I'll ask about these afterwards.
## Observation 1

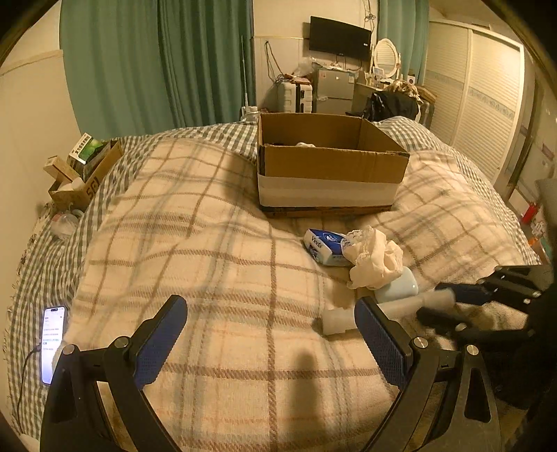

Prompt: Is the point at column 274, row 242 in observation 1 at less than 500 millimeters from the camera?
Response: Yes.

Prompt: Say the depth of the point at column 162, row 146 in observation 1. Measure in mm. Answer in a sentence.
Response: The scene depth at the point at column 162, row 146 in observation 1 is 317 millimeters.

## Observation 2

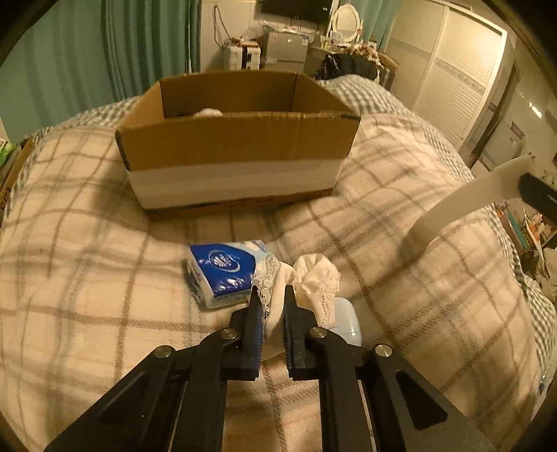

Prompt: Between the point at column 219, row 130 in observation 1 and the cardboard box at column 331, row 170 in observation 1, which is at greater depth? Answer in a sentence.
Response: In terms of distance to the camera, between the point at column 219, row 130 in observation 1 and the cardboard box at column 331, row 170 in observation 1 the larger belongs to the point at column 219, row 130 in observation 1.

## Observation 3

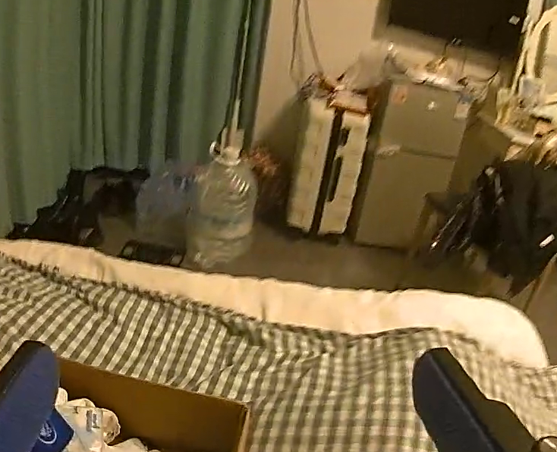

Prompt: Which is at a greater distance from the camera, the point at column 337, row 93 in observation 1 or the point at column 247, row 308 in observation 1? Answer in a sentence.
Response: Of the point at column 337, row 93 in observation 1 and the point at column 247, row 308 in observation 1, the camera is farther from the point at column 337, row 93 in observation 1.

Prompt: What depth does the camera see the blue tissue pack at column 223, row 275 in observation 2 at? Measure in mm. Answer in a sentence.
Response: The blue tissue pack at column 223, row 275 in observation 2 is at a depth of 142 millimeters.

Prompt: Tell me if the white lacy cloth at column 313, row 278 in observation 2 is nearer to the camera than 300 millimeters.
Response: Yes.

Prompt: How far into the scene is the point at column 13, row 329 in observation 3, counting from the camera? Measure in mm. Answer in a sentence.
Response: The point at column 13, row 329 in observation 3 lies at roughly 508 millimeters from the camera.

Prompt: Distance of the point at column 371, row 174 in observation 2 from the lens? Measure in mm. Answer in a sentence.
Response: Seen from the camera, the point at column 371, row 174 in observation 2 lies at a depth of 231 millimeters.

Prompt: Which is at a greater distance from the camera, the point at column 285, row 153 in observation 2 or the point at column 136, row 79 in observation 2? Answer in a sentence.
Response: Ranking the point at column 285, row 153 in observation 2 and the point at column 136, row 79 in observation 2 by depth, the farther comes out as the point at column 136, row 79 in observation 2.

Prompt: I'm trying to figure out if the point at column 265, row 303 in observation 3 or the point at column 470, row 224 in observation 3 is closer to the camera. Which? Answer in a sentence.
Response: Of the point at column 265, row 303 in observation 3 and the point at column 470, row 224 in observation 3, the camera is closer to the point at column 265, row 303 in observation 3.

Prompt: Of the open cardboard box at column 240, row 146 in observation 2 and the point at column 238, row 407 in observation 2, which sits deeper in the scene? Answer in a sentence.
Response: Of the open cardboard box at column 240, row 146 in observation 2 and the point at column 238, row 407 in observation 2, the one sitting further away is the open cardboard box at column 240, row 146 in observation 2.

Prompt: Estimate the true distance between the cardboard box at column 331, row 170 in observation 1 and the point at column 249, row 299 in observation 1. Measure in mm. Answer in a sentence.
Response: Taking depth into account, the cardboard box at column 331, row 170 in observation 1 and the point at column 249, row 299 in observation 1 are 186 millimeters apart.

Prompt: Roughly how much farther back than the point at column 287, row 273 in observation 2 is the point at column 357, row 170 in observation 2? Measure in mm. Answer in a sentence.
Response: With the point at column 287, row 273 in observation 2 set to zero depth, the point at column 357, row 170 in observation 2 sits at 129 millimeters.

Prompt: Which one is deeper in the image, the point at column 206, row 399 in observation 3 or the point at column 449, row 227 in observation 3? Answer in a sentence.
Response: Seen from the camera, of the point at column 449, row 227 in observation 3 and the point at column 206, row 399 in observation 3 the further one is the point at column 449, row 227 in observation 3.

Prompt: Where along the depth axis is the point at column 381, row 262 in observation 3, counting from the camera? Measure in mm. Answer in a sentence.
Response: The point at column 381, row 262 in observation 3 sits 2088 millimeters from the camera.

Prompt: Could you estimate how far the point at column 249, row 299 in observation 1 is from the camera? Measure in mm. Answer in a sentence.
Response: The point at column 249, row 299 in observation 1 sits 154 millimeters from the camera.

